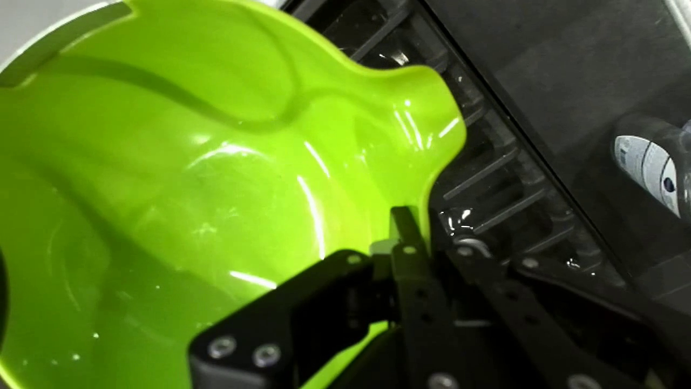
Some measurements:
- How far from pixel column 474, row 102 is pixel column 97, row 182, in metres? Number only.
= 0.334
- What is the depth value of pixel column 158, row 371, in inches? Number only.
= 7.8
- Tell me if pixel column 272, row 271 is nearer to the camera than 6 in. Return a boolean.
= False
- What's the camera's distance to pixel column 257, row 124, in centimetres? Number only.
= 21.1
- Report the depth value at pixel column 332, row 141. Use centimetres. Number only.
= 20.5
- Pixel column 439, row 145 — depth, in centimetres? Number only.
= 17.0
